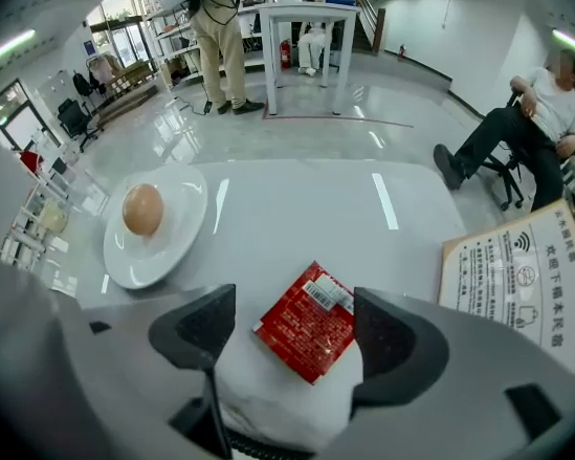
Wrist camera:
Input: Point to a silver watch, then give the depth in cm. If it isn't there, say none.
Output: none
Input: How far does the table located at [308, 207] lie from the point of view of this shot (cm)? If it isn't there, say none.
Output: 14.1 cm
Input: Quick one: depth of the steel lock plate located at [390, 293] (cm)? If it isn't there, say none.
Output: none
Input: What's the z-distance of the surface at [228, 109] from the camera (cm)?
Output: 115.0 cm
Input: Looking at this photo, what's the depth of the surface at [304, 199] (cm)?
Output: 14.5 cm
